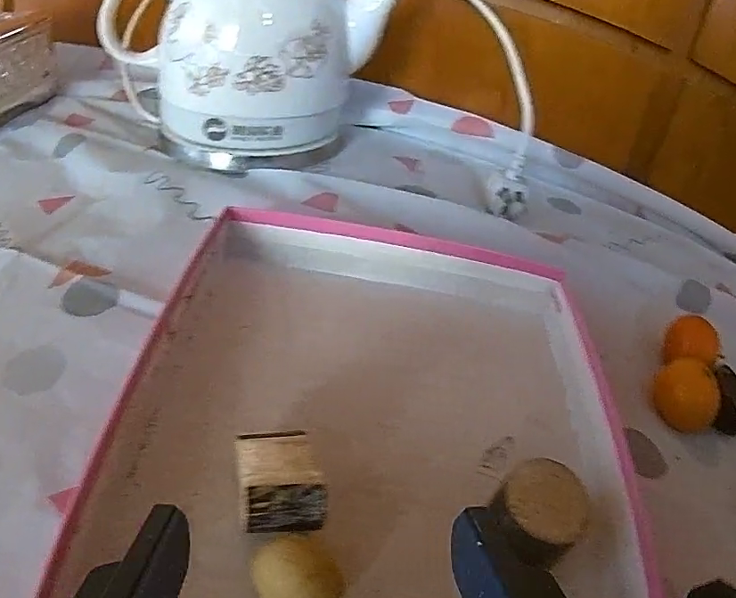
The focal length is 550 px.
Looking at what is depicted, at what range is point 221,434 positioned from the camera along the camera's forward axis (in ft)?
0.65

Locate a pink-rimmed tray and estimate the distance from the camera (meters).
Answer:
[395,243], 0.287 meters

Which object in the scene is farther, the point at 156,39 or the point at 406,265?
the point at 156,39

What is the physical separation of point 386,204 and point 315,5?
151mm

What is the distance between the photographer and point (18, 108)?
42.7 centimetres

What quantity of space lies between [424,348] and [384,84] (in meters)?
0.34

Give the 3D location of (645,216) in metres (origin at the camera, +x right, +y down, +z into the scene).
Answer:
(0.268, -0.086, 0.477)

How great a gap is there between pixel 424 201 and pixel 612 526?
233 millimetres

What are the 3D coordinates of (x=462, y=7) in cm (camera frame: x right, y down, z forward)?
(8.9, -26.7, 44.4)

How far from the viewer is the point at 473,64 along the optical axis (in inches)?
18.64

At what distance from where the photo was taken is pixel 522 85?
363 millimetres

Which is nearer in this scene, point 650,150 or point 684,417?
point 684,417

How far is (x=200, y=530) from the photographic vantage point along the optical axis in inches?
6.45

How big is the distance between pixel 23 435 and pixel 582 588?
22.4cm

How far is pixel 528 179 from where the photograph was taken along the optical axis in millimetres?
470

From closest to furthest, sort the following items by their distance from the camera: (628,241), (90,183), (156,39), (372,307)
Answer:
(372,307) → (90,183) → (628,241) → (156,39)

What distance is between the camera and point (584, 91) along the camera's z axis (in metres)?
0.46

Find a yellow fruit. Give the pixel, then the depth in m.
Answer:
[298,580], 0.138 m

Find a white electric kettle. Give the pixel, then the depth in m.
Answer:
[259,56], 0.337 m

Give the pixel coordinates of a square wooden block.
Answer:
[279, 480]

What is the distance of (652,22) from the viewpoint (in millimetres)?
402
